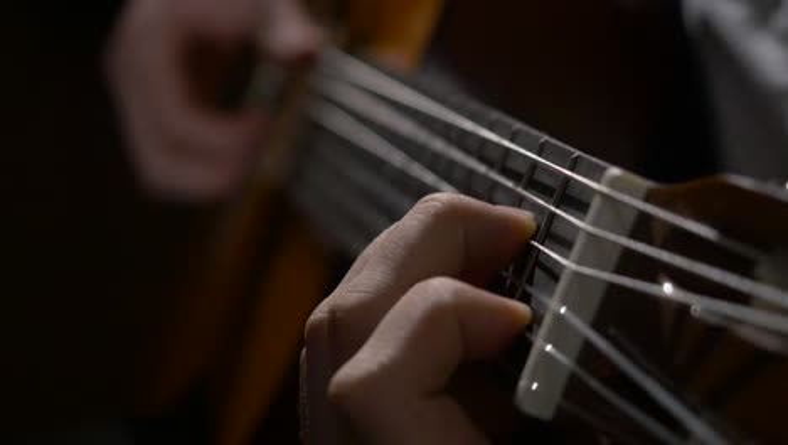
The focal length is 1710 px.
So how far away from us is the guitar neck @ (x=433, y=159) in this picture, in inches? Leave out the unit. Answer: 16.7
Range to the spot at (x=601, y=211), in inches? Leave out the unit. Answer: 12.9
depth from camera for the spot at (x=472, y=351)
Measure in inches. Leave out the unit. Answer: 13.2
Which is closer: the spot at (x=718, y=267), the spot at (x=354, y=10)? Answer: spot at (x=718, y=267)
